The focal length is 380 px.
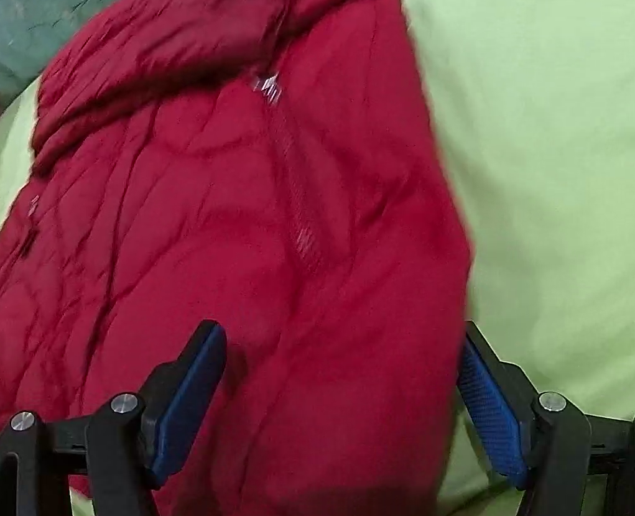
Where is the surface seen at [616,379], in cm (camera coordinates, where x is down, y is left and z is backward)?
(4.4, -9.9, -9.6)

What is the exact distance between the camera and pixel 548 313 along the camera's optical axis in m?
0.12

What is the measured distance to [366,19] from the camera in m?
0.20

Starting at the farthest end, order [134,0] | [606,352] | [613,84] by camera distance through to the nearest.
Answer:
[134,0] > [613,84] > [606,352]

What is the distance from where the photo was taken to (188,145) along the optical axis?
24.2 centimetres

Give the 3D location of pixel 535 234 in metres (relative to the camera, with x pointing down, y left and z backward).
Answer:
(-0.008, -0.084, -0.131)

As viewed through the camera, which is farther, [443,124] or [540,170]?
[443,124]

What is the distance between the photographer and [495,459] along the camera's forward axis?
73mm

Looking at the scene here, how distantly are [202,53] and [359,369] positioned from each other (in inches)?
9.79

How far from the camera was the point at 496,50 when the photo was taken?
0.18 meters

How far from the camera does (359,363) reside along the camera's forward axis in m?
0.11

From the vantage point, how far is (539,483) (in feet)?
0.17

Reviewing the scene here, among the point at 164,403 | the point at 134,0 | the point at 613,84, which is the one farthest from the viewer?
the point at 134,0

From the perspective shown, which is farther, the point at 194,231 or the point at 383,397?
the point at 194,231

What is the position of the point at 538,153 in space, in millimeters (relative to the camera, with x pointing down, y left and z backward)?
(-44, -97, -144)

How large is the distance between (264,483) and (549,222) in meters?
0.14

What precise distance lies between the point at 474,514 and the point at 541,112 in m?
0.17

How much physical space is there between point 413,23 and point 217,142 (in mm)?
153

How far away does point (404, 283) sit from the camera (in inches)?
4.54

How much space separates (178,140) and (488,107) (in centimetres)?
20.3

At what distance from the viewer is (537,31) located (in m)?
0.17

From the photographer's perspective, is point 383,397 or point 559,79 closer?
point 383,397

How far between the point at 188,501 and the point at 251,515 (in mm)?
28
